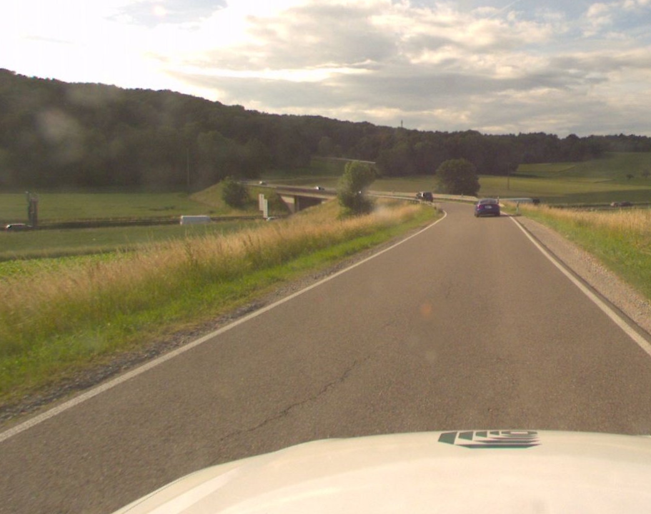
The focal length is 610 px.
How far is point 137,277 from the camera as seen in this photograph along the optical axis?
11306mm

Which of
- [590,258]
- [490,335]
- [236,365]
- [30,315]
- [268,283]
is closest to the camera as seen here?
[236,365]

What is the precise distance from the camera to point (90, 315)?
31.1 ft

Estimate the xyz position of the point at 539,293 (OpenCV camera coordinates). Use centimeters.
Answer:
(345, 63, 939)

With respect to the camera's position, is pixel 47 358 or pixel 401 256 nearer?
pixel 47 358

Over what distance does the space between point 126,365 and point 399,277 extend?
653 cm

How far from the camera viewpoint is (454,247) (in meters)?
19.7

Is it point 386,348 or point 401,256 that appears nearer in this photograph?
point 386,348

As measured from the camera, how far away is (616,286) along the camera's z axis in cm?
1003

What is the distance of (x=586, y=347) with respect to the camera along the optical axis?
5.89 m

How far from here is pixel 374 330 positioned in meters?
7.48

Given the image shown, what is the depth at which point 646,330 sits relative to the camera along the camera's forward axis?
6.47 metres

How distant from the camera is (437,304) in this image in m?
9.03

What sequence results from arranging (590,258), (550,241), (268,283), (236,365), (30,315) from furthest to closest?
(550,241) > (590,258) > (268,283) > (30,315) > (236,365)

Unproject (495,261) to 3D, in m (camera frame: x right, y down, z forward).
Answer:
(4.21, 0.16, 14.63)

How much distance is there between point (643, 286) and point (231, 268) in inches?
340

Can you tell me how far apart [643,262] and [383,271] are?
580cm

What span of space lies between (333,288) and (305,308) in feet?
6.32

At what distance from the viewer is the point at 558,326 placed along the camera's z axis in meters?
7.01

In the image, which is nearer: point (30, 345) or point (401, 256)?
point (30, 345)

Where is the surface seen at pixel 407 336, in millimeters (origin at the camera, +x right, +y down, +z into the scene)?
(965, 892, 6975)

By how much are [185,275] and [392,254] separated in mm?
7219

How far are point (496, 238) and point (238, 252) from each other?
10731 mm
